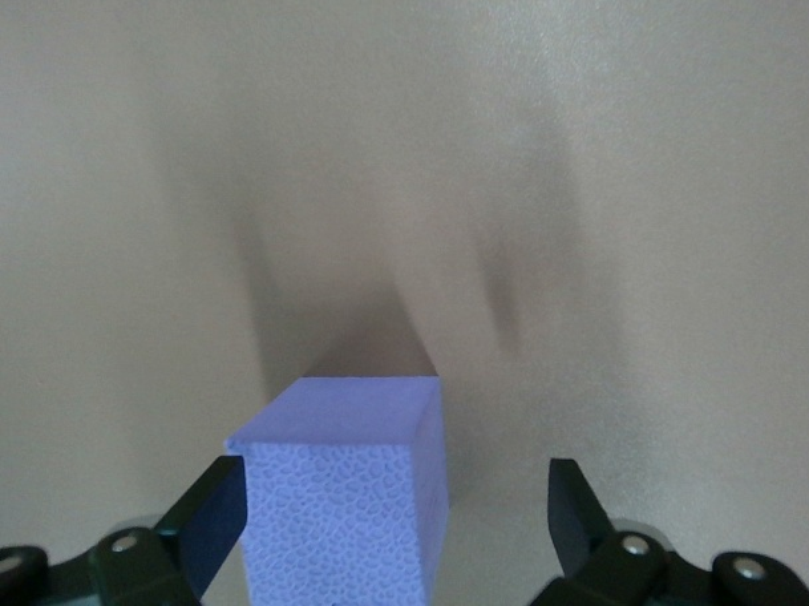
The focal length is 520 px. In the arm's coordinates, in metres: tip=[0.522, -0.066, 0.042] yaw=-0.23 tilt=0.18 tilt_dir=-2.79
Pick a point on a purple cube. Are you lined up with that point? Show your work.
Purple cube: at (343, 456)
Where the gripper would land: (397, 487)
Offset right in the image: about -0.014 m
Offset up in the image: about 0.014 m
Image right, in the arm's axes = (cos(yaw), sin(yaw)) = (cos(-0.23), sin(-0.23)) = (0.974, -0.228)
Image up, in the arm's axes = (-sin(yaw), cos(yaw)) = (0.228, 0.974)
Move = offset right * image right + offset up * image up = -0.014 * (0.974, -0.228) + 0.014 * (0.228, 0.974) = (-0.010, 0.017) m
Goal = tip + move = (0.522, -0.066) + (-0.010, 0.017) = (0.512, -0.049) m
Distance to move = sqrt((-0.010)^2 + 0.017^2) = 0.01972 m
Lined up (within 0.02 m)? 0.01972 < 0.02, so yes
